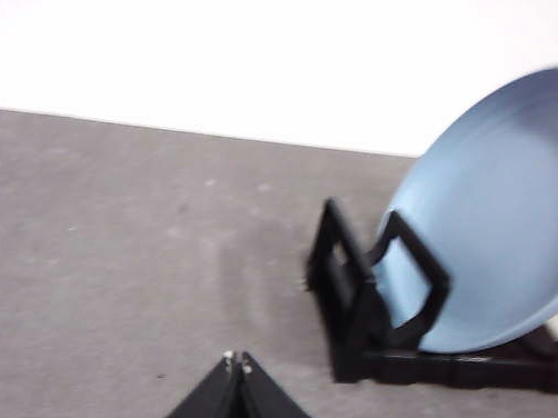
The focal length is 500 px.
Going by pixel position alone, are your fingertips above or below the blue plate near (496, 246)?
Below.
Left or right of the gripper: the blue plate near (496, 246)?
Right.
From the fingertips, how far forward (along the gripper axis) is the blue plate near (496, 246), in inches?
About 8.5 inches.
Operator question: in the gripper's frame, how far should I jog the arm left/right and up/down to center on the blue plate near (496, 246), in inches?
Right 7.0 inches / down 1.4 inches.
